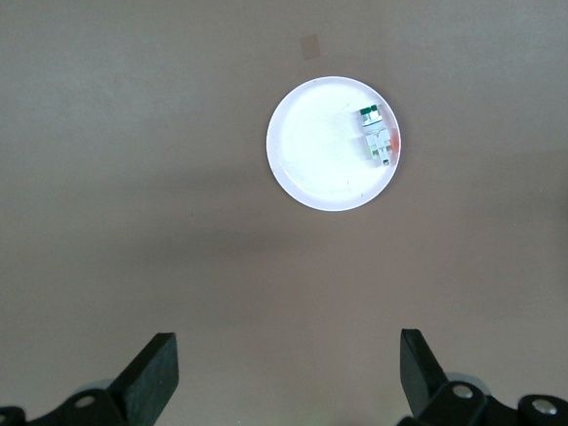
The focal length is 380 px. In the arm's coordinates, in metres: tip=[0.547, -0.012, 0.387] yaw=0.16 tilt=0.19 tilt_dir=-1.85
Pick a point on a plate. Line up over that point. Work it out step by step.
Plate: pixel (322, 162)
Going straight down, the gripper lands at: (330, 168)
Gap right in the image ~ -0.012 m
Gap up in the image ~ 0.009 m
Image right, in the arm's axes = (cos(yaw), sin(yaw)) = (cos(0.16), sin(0.16)) = (0.987, 0.159)
Image up, in the arm's axes = (-sin(yaw), cos(yaw)) = (-0.159, 0.987)
Move = gap right * image right + gap up * image up = -0.012 * (0.987, 0.159) + 0.009 * (-0.159, 0.987) = (-0.013, 0.007) m
Goal = tip + move = (0.547, -0.012) + (-0.013, 0.007) = (0.534, -0.005) m
Distance to move = sqrt((-0.013)**2 + 0.007**2) = 0.015 m
Already lined up (within 0.02 m)? 0.015 < 0.02, so yes
